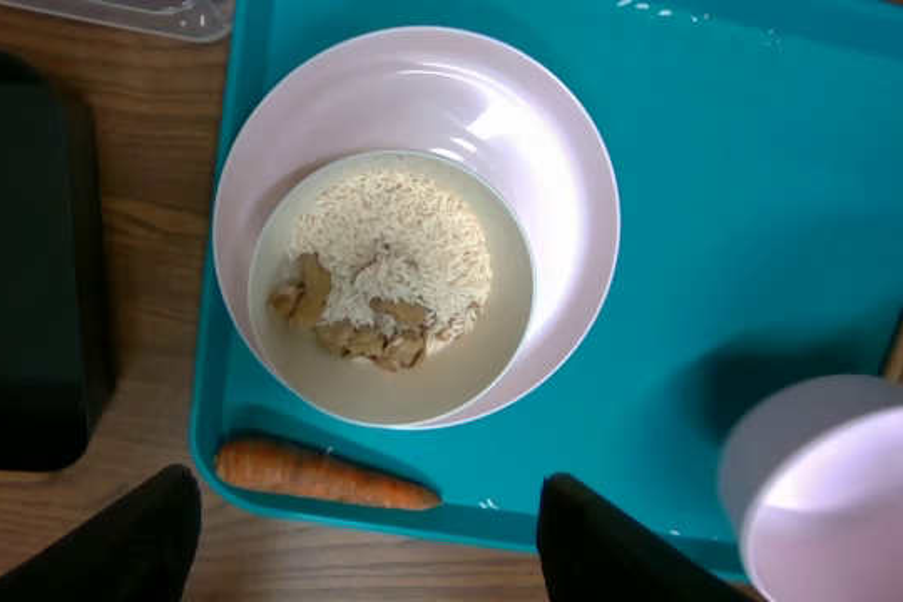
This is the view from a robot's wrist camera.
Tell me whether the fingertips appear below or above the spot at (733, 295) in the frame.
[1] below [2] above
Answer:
[1]
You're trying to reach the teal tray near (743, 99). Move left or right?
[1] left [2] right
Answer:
[2]
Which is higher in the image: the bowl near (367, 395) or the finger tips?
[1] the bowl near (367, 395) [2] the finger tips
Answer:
[1]
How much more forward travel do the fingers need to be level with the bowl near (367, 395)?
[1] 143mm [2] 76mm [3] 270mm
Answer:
[1]
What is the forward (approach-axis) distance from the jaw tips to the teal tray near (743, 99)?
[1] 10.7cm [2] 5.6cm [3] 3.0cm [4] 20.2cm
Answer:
[4]
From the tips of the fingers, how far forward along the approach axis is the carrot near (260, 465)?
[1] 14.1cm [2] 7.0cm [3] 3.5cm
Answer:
[1]
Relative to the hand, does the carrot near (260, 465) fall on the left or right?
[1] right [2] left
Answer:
[2]
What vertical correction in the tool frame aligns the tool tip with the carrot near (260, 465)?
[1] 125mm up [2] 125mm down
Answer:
[2]
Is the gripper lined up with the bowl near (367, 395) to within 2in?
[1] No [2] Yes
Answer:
[1]
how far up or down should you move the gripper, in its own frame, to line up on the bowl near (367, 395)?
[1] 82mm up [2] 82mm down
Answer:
[2]
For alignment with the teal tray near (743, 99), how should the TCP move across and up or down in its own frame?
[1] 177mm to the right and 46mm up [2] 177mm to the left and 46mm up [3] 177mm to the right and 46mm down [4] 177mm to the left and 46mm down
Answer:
[1]
